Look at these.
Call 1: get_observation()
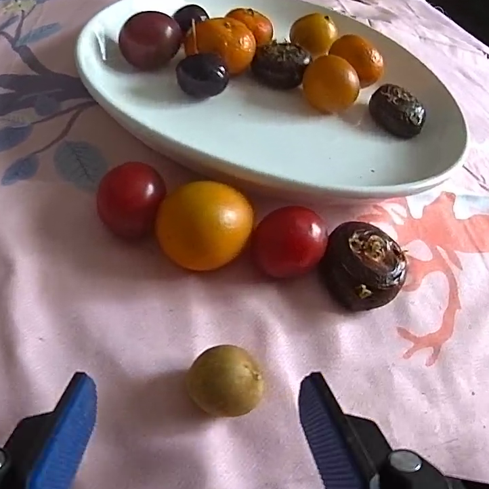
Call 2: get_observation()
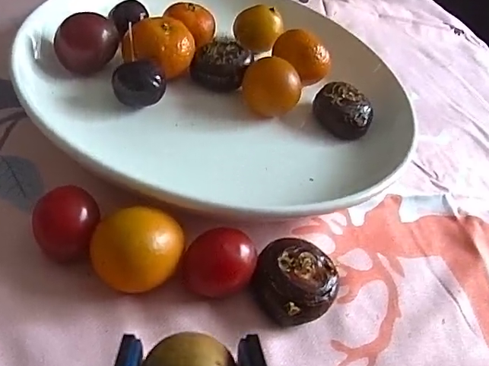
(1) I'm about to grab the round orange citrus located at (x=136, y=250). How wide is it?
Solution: Width-wise, the round orange citrus located at (x=136, y=250) comes in at 3.7 cm.
